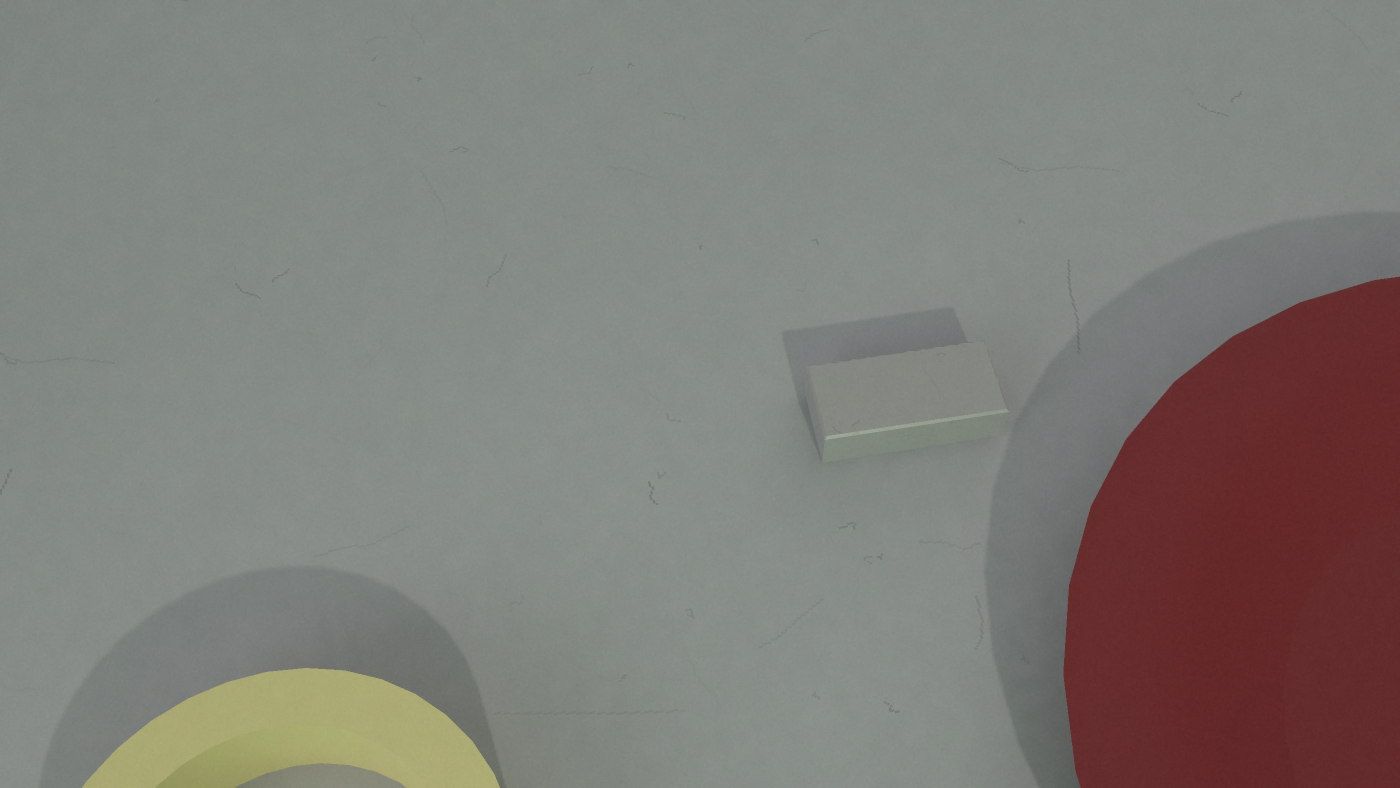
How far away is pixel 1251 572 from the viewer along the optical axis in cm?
37.0

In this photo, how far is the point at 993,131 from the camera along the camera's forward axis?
1.533 ft

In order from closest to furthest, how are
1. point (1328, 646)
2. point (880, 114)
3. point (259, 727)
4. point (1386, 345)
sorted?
point (259, 727) < point (1328, 646) < point (1386, 345) < point (880, 114)

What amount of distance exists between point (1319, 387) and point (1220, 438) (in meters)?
0.03

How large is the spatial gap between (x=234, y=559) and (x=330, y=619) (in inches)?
1.27

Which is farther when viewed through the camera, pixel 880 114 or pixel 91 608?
pixel 880 114

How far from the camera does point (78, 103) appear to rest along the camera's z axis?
0.48 meters

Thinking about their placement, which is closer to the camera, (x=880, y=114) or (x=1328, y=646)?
(x=1328, y=646)

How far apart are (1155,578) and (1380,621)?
59 mm

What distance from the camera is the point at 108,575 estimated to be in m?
0.38

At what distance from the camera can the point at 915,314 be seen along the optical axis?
427 millimetres

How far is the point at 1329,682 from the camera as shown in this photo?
358 millimetres

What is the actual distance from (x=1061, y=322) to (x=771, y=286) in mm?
83

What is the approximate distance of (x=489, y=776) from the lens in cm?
32.8

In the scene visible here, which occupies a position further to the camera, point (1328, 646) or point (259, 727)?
point (1328, 646)

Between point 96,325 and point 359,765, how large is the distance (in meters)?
0.16

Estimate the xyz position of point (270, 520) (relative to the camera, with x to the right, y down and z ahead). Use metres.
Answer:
(-0.113, 0.033, 0.392)

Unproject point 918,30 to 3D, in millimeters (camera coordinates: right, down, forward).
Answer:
(72, -120, 494)

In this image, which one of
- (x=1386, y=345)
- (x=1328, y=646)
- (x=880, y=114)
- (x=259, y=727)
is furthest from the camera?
(x=880, y=114)

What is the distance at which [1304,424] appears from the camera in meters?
0.39

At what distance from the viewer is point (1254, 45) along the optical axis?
487mm

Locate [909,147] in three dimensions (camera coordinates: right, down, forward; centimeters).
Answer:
(6.5, -7.6, 46.4)

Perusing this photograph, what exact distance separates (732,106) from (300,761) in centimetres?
24.0
